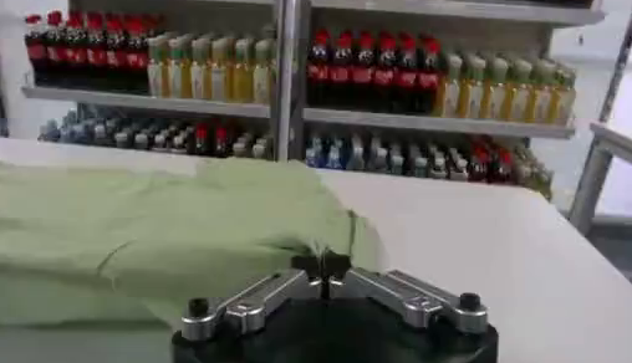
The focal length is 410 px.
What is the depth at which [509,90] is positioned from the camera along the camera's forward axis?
131.1cm

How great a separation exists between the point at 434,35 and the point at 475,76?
315 millimetres

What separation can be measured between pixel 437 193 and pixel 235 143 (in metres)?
1.00

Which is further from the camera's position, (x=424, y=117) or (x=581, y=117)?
(x=581, y=117)

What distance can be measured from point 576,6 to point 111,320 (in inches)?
57.89

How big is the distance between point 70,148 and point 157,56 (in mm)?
765

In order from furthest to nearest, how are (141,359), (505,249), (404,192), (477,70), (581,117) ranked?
(581,117)
(477,70)
(404,192)
(505,249)
(141,359)

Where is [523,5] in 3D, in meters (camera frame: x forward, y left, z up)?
(1.234, -0.625, 0.530)

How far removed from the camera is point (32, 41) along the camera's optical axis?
1.36 metres

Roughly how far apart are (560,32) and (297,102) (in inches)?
42.39

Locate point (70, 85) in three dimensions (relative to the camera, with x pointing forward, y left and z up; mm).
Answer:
(1398, 849, 332)

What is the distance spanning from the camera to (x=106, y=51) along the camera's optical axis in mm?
1358

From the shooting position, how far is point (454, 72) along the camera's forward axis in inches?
51.49

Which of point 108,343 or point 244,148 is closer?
point 108,343

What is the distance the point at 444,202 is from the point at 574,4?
1062mm

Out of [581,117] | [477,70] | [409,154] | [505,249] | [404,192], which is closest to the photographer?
[505,249]

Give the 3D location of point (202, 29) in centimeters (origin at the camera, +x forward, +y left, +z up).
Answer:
(156.9, 43.9, 58.5)

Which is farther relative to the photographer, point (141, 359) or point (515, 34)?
point (515, 34)

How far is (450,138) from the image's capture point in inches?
61.78

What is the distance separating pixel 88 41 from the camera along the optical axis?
1352mm

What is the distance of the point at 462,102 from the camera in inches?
52.83

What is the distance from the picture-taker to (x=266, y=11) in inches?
60.08

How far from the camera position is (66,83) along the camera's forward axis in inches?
54.99
